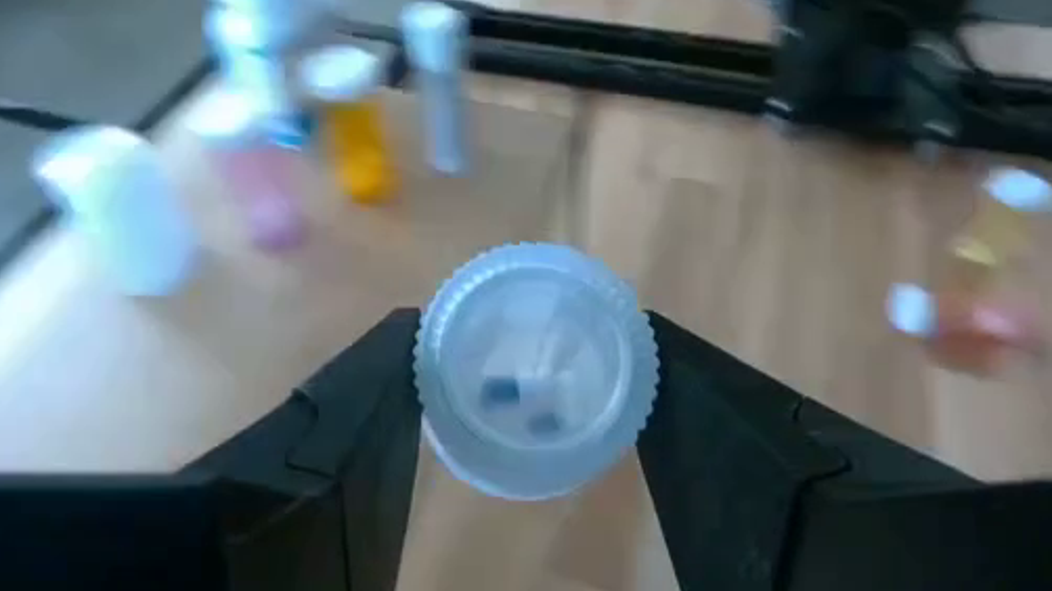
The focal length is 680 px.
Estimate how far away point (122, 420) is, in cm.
22.7
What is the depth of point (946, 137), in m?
0.48
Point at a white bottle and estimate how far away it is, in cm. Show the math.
Location: (531, 365)
Edge pixels: (519, 244), (555, 497)
Span in pixels = sqrt((555 - 519)^2 + (497 - 244)^2) = 256 px
Physical span ≈ 3.5 cm
Distance = focal length * physical span / span in pixels = 680 * 3.5 / 256 = 9.3 cm
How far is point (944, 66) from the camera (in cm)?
48.1
